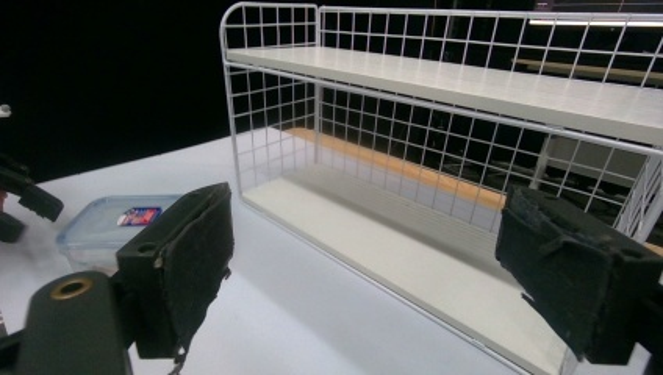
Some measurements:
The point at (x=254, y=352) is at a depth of 10.7 inches.
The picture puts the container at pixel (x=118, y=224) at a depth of 13.1 inches.
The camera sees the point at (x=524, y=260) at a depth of 3.2 inches.
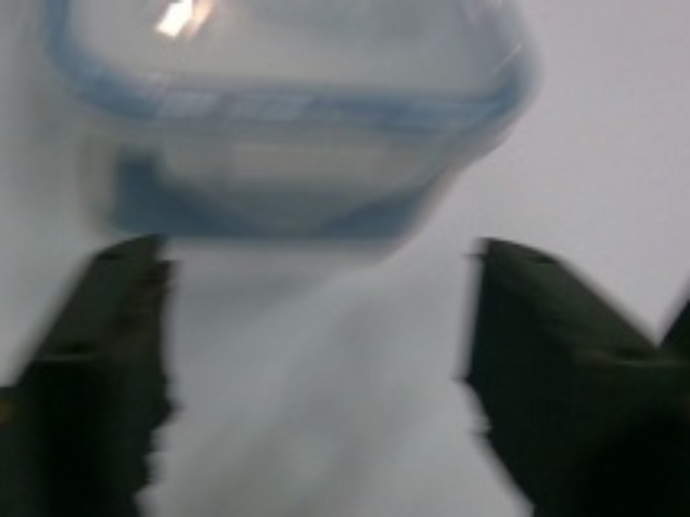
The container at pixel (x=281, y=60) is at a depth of 4.9 inches.
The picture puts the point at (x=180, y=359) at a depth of 5.6 inches.
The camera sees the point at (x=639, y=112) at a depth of 9.3 inches.
